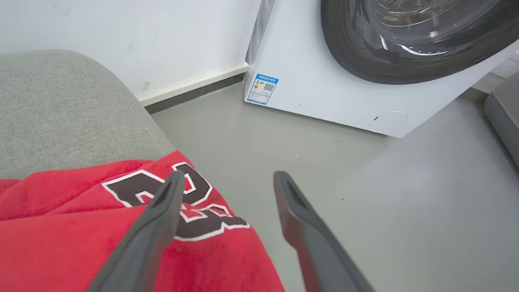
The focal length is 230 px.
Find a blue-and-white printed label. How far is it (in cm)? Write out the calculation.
Pixel: (265, 82)
Endpoints: (257, 103), (267, 76)
Apparent size = sqrt((267 - 257)^2 + (103 - 76)^2) = 29 px
True size: about 10.1 cm
Distance = focal length * true size / apparent size = 230 * 10.1 / 29 = 80.1 cm
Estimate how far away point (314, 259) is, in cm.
6.8
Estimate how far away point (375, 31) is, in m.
0.501
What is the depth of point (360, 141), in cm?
82.7
